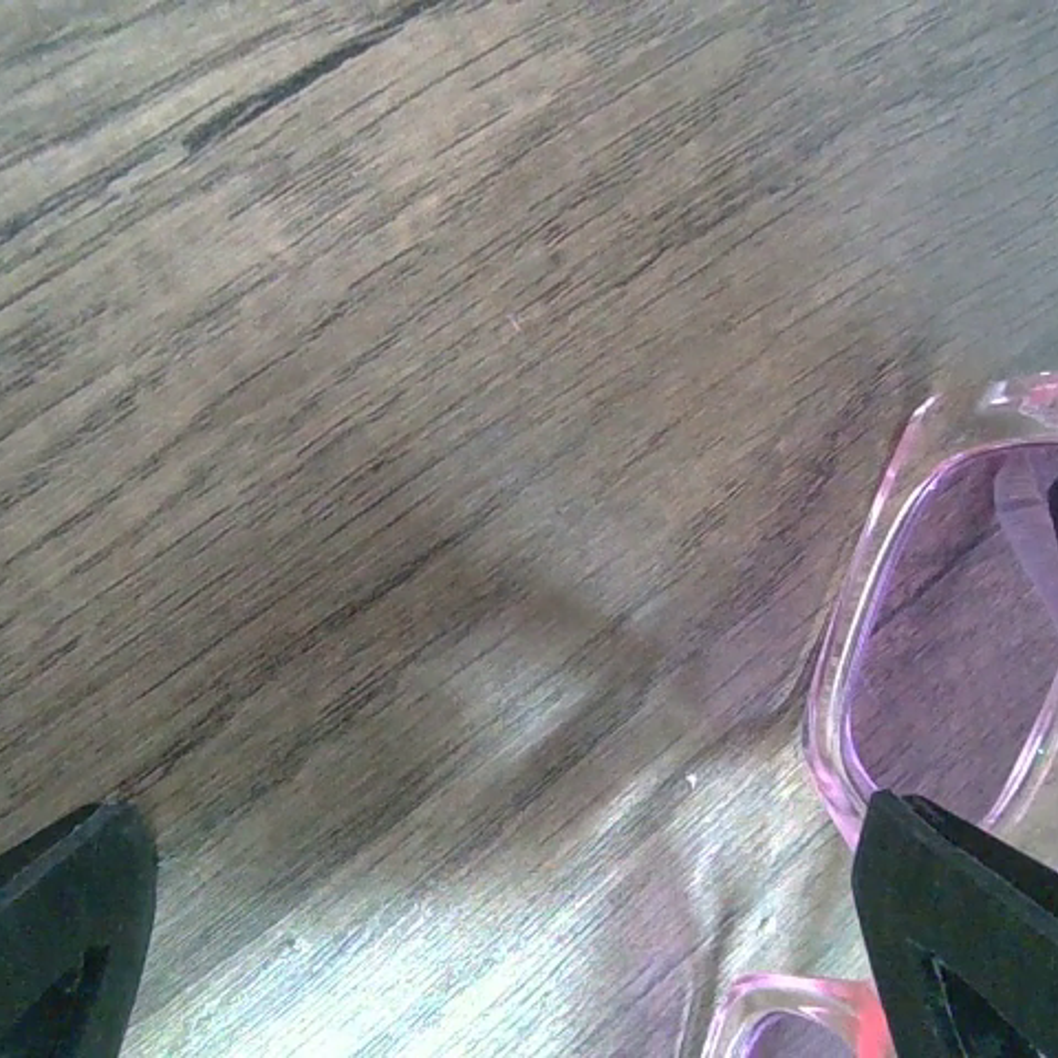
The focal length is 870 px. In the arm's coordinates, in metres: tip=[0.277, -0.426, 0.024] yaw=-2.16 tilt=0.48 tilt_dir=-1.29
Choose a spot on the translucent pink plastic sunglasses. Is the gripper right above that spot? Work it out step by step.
Translucent pink plastic sunglasses: pixel (986, 640)
Where the gripper would land: (463, 799)
Gap right in the image ~ 0.087 m
Gap up in the image ~ 0.015 m
Image right, in the arm's axes = (cos(yaw), sin(yaw)) = (cos(-2.16), sin(-2.16)) = (-0.556, -0.831)
Image up, in the arm's axes = (-sin(yaw), cos(yaw)) = (0.831, -0.556)
Move = gap right * image right + gap up * image up = 0.087 * (-0.556, -0.831) + 0.015 * (0.831, -0.556) = (-0.036, -0.081) m
Goal = tip + move = (0.277, -0.426) + (-0.036, -0.081) = (0.241, -0.507) m
Length of the move = sqrt((-0.036)**2 + (-0.081)**2) = 0.089 m
Lined up (within 0.02 m)? 0.089 >= 0.02, so no
